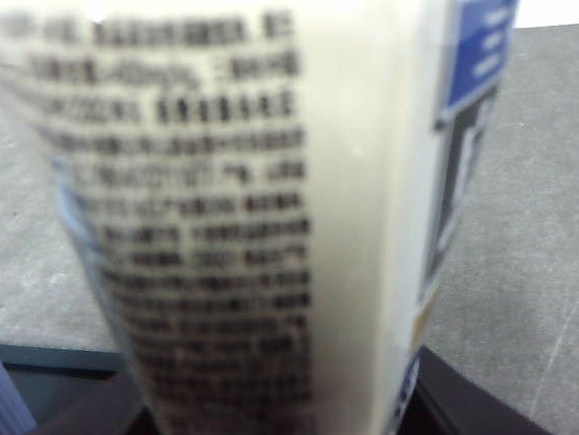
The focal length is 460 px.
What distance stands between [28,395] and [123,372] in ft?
0.504

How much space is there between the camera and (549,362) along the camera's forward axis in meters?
0.192

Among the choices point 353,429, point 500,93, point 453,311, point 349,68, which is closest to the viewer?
point 349,68

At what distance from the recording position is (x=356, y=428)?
0.229 ft

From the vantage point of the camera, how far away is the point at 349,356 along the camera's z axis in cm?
6.1

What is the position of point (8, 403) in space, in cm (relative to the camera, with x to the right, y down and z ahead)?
(-7.2, 4.8, 11.9)

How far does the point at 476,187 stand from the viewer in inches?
11.48

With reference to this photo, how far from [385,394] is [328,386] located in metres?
0.013

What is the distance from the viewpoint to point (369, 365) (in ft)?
0.211

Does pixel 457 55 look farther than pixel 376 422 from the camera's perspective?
No

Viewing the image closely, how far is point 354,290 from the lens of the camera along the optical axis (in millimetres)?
56

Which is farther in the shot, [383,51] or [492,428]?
[492,428]

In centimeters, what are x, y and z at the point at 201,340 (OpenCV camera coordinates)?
(-1.1, 1.5, 5.6)

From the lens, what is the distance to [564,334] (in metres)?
0.201

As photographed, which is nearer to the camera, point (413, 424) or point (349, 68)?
point (349, 68)

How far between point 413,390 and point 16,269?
27.5 cm

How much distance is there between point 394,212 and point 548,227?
0.784 ft

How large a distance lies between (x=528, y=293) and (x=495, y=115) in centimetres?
18.8

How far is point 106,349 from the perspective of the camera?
22.6 centimetres

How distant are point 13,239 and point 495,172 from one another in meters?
0.320

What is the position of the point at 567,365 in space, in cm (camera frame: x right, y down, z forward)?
(11.2, 6.0, 19.0)

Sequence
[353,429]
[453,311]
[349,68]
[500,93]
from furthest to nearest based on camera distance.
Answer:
1. [500,93]
2. [453,311]
3. [353,429]
4. [349,68]

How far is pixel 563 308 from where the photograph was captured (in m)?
0.212
